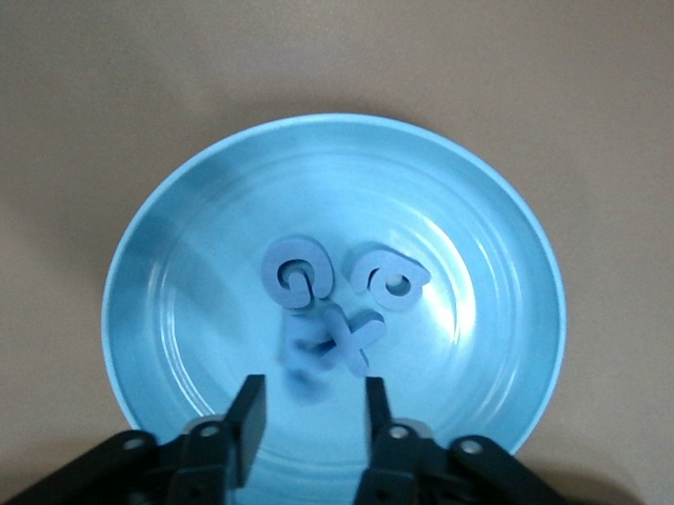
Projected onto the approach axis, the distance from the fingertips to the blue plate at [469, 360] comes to 33mm.
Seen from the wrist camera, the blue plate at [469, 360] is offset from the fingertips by 72mm to the right.
